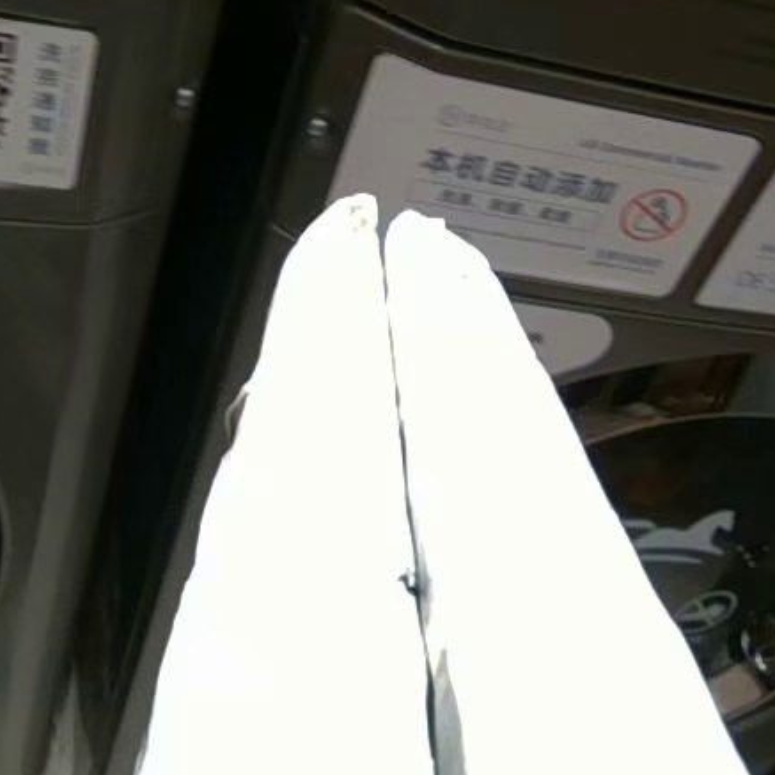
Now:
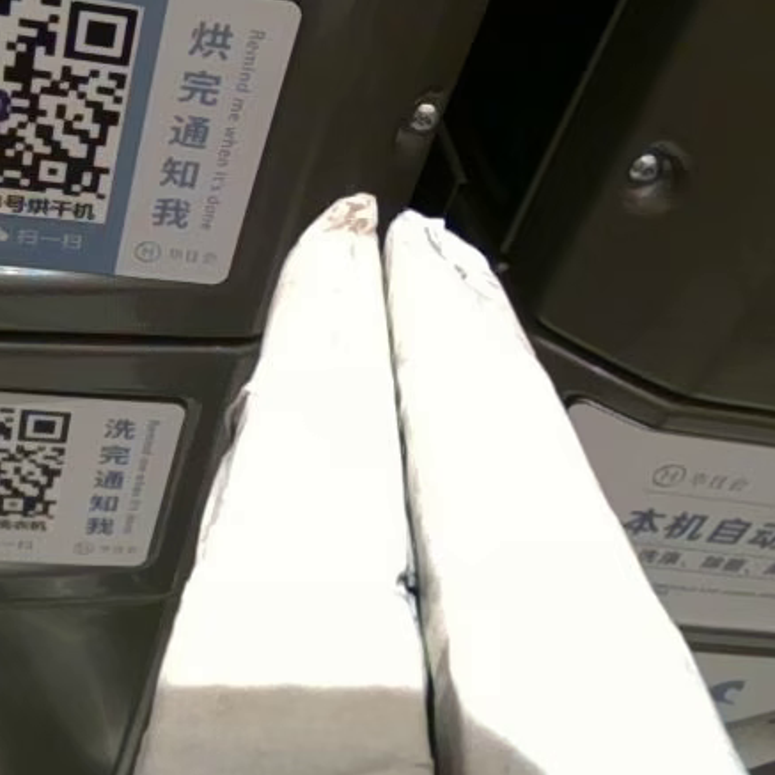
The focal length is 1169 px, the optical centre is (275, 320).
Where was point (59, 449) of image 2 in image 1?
[8, 69]
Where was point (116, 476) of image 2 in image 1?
[49, 97]
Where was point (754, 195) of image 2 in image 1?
out of view
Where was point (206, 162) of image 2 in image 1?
out of view
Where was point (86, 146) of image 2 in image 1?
out of view
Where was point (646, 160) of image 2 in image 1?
out of view
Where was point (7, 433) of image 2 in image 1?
out of view
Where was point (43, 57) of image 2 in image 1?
out of view
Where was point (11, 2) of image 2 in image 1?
out of view
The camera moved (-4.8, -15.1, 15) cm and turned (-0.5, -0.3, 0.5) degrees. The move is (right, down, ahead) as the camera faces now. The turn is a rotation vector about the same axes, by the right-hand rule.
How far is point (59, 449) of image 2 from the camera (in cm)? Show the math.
Same point in image 1: (8, 69)
Lens distortion: small
With the camera's turn undone = (8, 69) rotated by (0.5, 0.3, -0.5) degrees = (12, 61)
Shift in y = 61 − 449 = -388 px
Pixels from centre = 61 − 320 = -259 px
Depth = (focal length × move down − pixels from centre × move ahead) ÷ shift = (1169 × (-15.1) − (-259) × 15) ÷ (-388) = (-17651.9 − (-3885)) ÷ (-388) = -13766.9 ÷ (-388) = 35.5 cm
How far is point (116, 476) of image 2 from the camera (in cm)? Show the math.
Same point in image 1: (49, 97)
Lens distortion: small
With the camera's turn undone = (49, 97) rotated by (0.5, 0.3, -0.5) degrees = (53, 89)
Shift in y = 89 − 476 = -387 px
Pixels from centre = 89 − 320 = -231 px
Depth = (focal length × move down − pixels from centre × move ahead) ÷ shift = (1169 × (-15.1) − (-231) × 15) ÷ (-387) = (-17651.9 − (-3465)) ÷ (-387) = -14186.9 ÷ (-387) = 36.7 cm
